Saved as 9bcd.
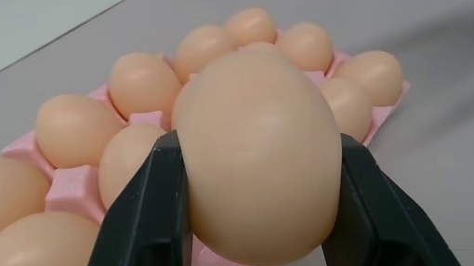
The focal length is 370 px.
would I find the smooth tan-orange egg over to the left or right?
Left.
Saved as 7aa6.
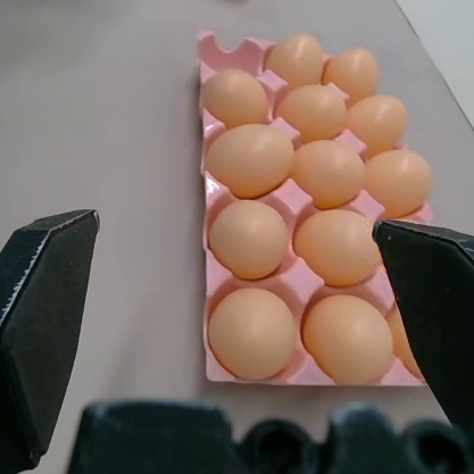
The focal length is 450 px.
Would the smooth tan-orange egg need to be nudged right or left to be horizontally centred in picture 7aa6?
Left.
